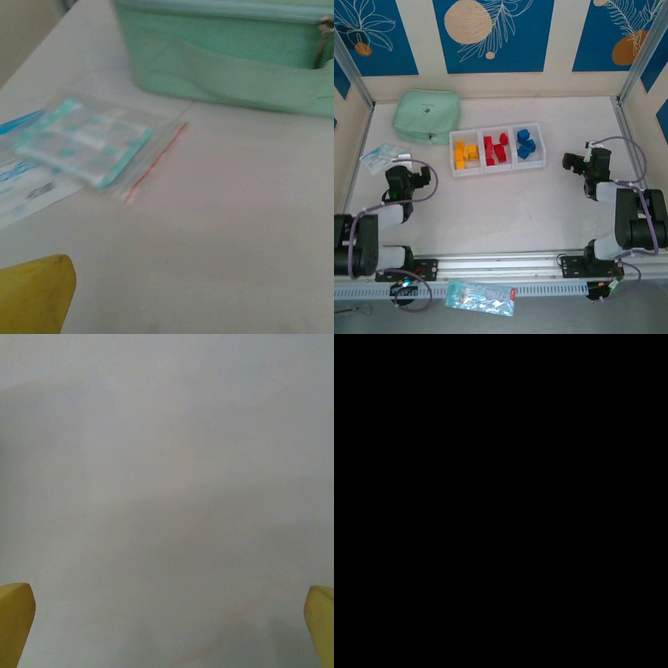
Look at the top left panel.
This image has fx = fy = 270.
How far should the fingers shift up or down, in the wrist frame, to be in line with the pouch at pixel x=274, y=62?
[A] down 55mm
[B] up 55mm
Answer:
B
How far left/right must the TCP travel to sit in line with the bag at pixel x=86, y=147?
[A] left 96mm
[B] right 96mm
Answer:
A
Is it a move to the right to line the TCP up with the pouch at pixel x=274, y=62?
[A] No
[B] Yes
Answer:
B
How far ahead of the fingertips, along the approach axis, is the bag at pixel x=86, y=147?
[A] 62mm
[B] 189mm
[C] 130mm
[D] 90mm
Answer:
C
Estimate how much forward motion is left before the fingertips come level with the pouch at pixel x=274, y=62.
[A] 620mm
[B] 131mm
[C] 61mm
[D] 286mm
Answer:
B
